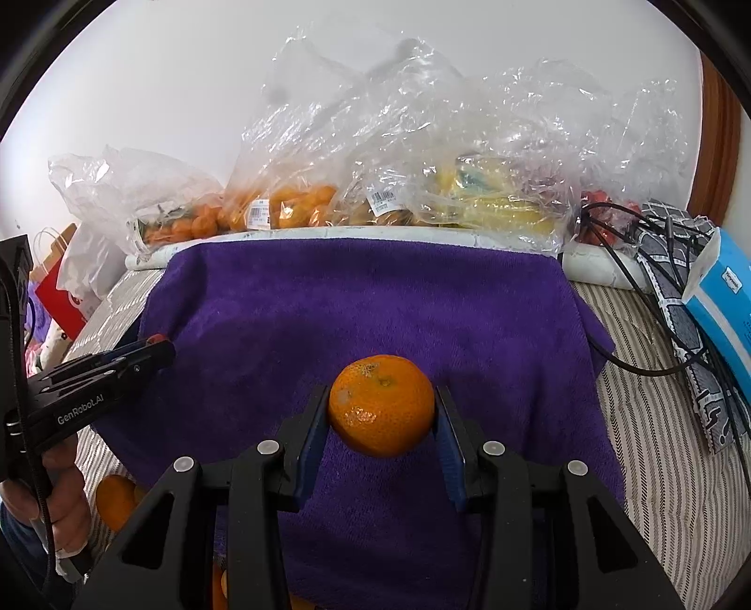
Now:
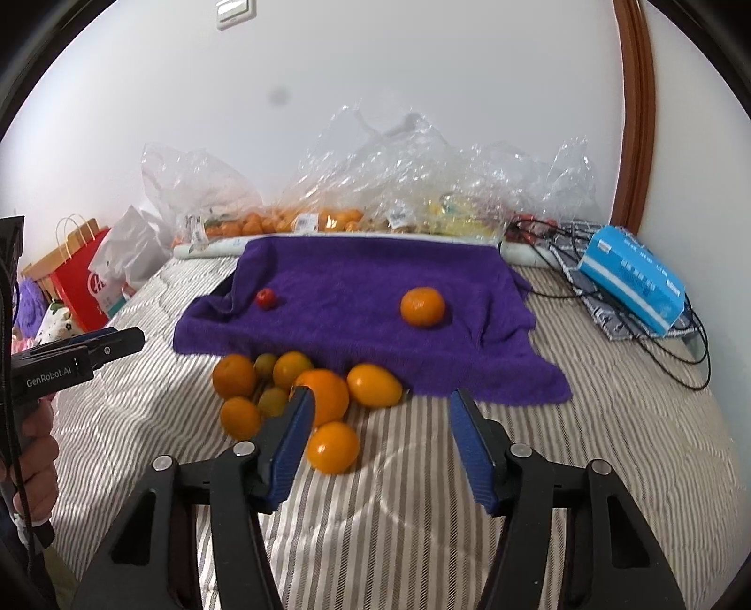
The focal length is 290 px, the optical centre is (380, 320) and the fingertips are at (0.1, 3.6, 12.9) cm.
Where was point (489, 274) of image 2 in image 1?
[541, 320]
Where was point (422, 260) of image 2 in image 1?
[419, 282]
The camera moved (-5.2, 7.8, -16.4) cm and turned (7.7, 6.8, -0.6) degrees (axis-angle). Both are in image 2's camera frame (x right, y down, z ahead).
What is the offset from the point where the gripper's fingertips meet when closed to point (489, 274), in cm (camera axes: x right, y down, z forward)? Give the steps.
In image 1: (541, 320)
Lens distortion: significant, but it mostly cancels in the depth
Without the rotation = (541, 320) rotated by (-7.7, -6.8, 0.6) degrees = (500, 360)
Disparity in y = 360 − 274 = 86 px
Pixels from centre = 360 − 320 = 40 px
Depth = (focal length × move down − pixels from centre × move ahead) / disparity = (290 × 7.8 − 40 × (-16.4)) / 86 = (2262 − (-656)) / 86 = 2918 / 86 = 33.9 cm
Right of the camera ≈ 13.5 cm
Down from the camera ≈ -5.7 cm
Offset = (right, down, depth) − fingertips = (13.5, -5.7, 33.9) − (0.1, 3.6, 12.9) = (13.4, -9.3, 21.0) cm
Between the fingers? no
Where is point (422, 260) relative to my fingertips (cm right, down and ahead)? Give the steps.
In image 1: (419, 282)
Lens distortion: small
Without the rotation = (419, 282) rotated by (-7.7, -6.8, 0.6) degrees = (384, 322)
Disparity in y = 322 − 260 = 62 px
Pixels from centre = 322 − 320 = 2 px
Depth = (focal length × move down − pixels from centre × move ahead) / disparity = (290 × 7.8 − 2 × (-16.4)) / 62 = (2262 − (-32.8)) / 62 = 2294.8 / 62 = 37.0 cm
Right of the camera ≈ 5.4 cm
Down from the camera ≈ -7.8 cm
Offset = (right, down, depth) − fingertips = (5.4, -7.8, 37.0) − (0.1, 3.6, 12.9) = (5.3, -11.4, 24.1) cm
Between the fingers? no
